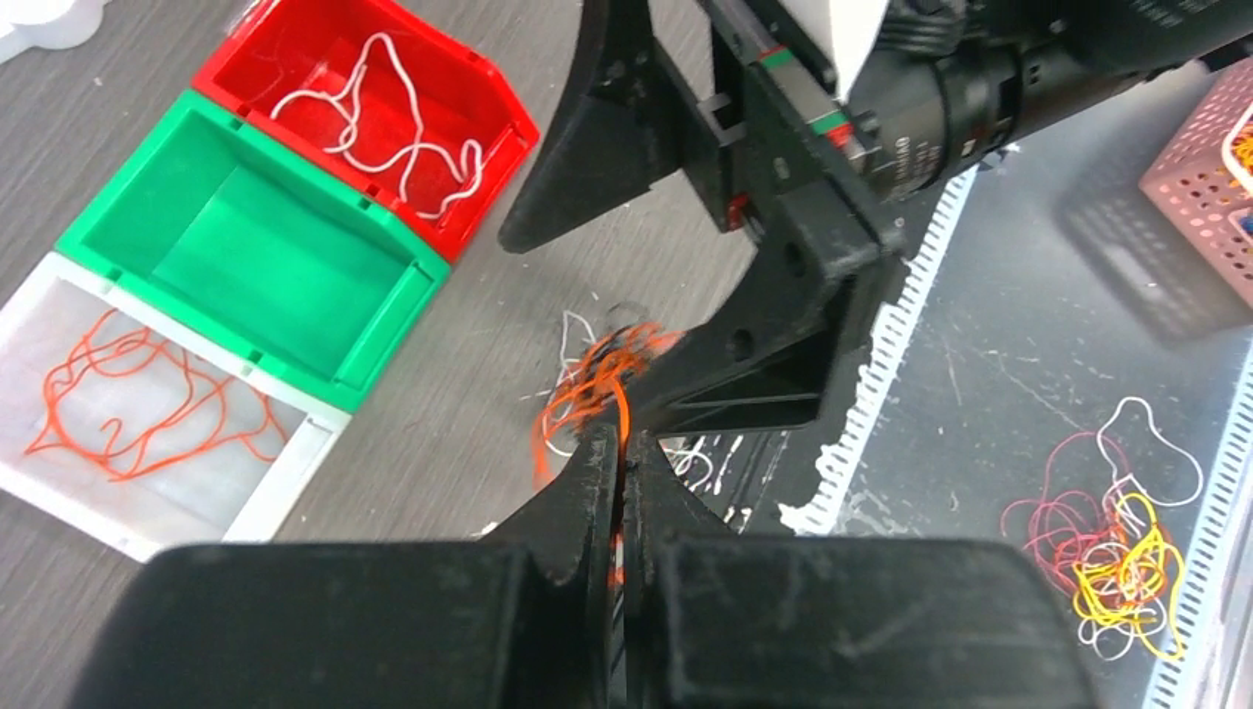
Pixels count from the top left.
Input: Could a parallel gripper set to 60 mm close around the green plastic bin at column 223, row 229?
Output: No
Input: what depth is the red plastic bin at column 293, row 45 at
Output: The depth is 431 mm.
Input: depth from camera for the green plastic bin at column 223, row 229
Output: Around 445 mm.
